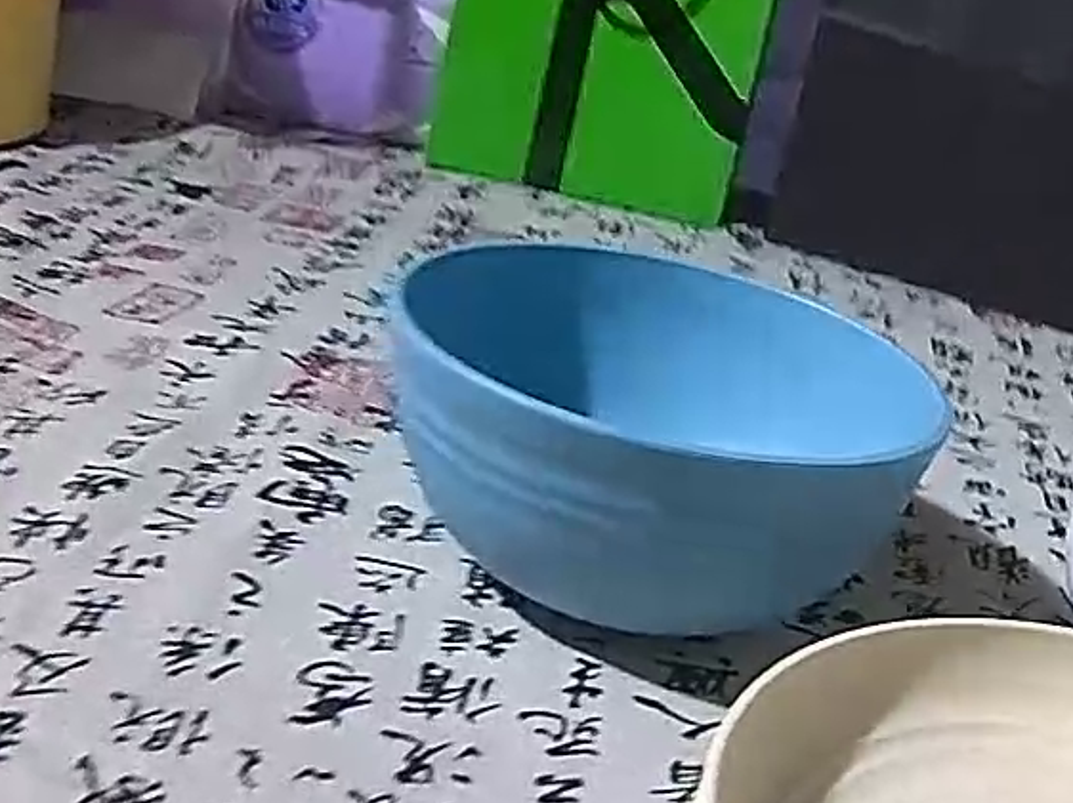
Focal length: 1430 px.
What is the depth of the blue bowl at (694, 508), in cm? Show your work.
Real size ≈ 12.6 cm
Edge pixels: (397, 387), (903, 504)
Size in pixels = sqrt((903 - 397)^2 + (504 - 387)^2) = 519 px
Depth = focal length * real size / size in pixels = 1430 * 12.6 / 519 = 34.7 cm
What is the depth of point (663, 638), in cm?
38.2
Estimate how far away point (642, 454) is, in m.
0.311
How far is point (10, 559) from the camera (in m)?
0.340
